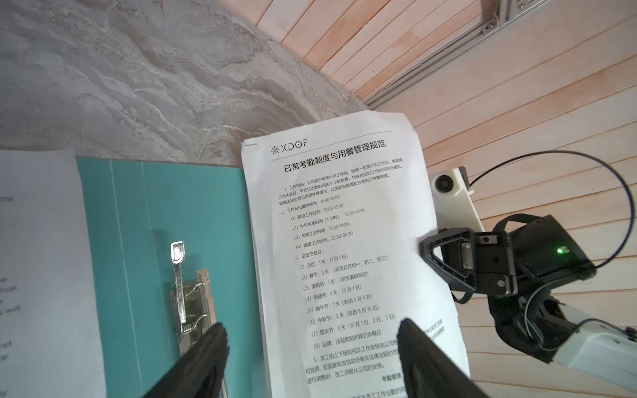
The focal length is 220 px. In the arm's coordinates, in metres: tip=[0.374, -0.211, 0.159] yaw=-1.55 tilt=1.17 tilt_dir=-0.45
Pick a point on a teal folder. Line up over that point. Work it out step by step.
Teal folder: at (151, 205)
Spot straight below the gripper: (182, 335)
Error right in the picture ~ -0.048 m
Error up in the picture ~ 0.093 m
Picture right, in the arm's axes = (cos(yaw), sin(yaw)) = (cos(-1.55), sin(-1.55)) = (0.021, -1.000)
Picture up, in the arm's axes = (-sin(yaw), cos(yaw)) = (1.000, 0.021)
Move = error right * picture right + error up * picture up = -0.048 * (0.021, -1.000) + 0.093 * (1.000, 0.021) = (0.092, 0.050) m
Goal = tip + move = (0.374, -0.211) + (0.092, 0.050) = (0.466, -0.161) m
Distance to move = sqrt(0.092**2 + 0.050**2) = 0.105 m
Lined up already (within 0.02 m)? 0.105 >= 0.02, so no
